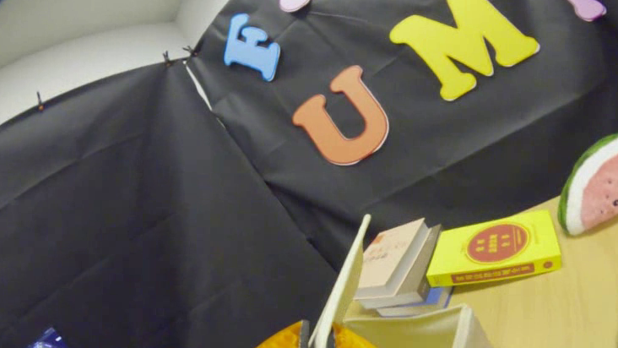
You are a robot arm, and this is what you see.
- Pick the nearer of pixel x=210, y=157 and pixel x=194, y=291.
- Looks like pixel x=194, y=291.
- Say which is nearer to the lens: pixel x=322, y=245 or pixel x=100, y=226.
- Pixel x=100, y=226 is closer to the camera.
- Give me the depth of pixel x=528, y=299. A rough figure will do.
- Pixel x=528, y=299 sits about 293 millimeters away.
